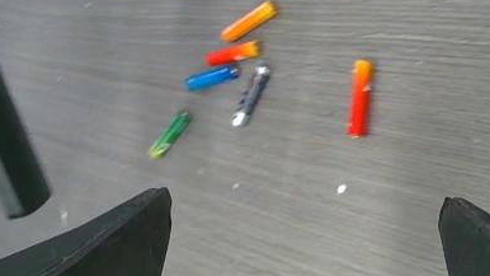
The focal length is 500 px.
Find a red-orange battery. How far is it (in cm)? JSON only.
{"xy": [363, 68], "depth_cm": 27.8}
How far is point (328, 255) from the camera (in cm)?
29.0
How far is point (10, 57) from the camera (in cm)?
50.8
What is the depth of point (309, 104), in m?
0.306
